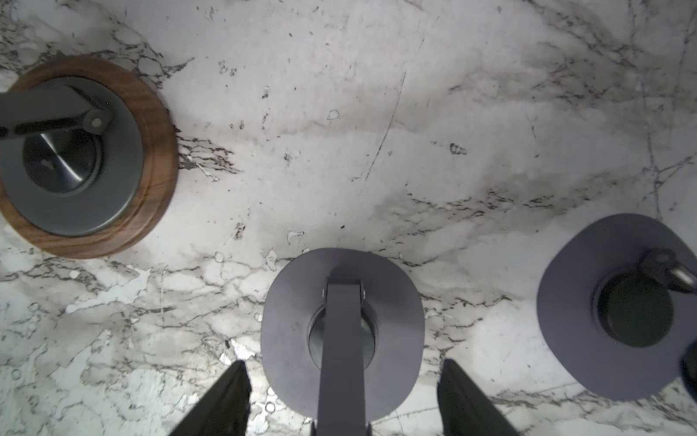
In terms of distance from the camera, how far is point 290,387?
0.149 m

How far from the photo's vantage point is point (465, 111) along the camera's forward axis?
0.481 ft

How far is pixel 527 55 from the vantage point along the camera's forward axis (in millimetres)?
146

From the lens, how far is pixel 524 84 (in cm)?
14.6

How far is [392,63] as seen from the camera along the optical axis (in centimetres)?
14.7

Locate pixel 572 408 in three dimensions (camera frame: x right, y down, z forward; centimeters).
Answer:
(11.4, 9.0, 14.9)

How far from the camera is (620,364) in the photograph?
14.7 cm

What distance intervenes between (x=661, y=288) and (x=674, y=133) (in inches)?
2.86

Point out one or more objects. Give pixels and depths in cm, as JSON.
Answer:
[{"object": "grey stand", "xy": [393, 321], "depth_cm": 14.9}]

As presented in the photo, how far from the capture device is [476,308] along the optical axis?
0.149 meters

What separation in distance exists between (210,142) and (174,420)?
13.4 centimetres

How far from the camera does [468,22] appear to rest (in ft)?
0.478

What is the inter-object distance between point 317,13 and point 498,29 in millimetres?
92

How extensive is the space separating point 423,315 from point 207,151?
13.4cm

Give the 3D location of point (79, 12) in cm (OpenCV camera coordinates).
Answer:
(-13.7, -9.8, 14.8)
